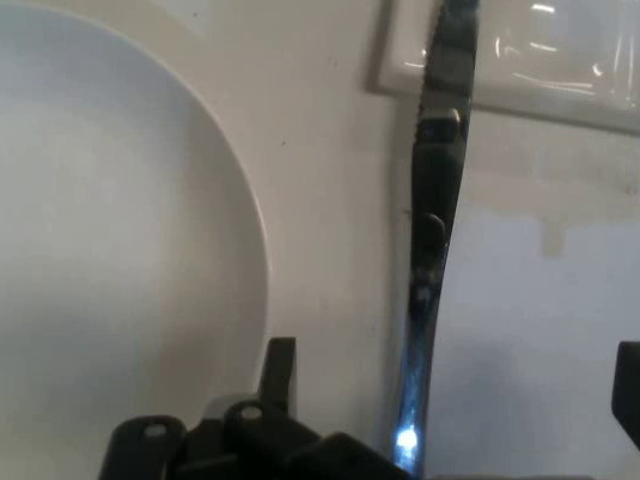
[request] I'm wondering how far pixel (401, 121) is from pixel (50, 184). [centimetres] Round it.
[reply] 12
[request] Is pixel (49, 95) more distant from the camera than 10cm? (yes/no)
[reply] Yes.
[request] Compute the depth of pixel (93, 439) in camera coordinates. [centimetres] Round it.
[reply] 25
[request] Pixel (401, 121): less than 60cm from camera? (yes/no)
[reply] Yes.
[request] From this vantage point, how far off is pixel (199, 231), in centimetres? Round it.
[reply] 25
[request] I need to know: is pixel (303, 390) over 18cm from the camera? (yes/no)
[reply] Yes.
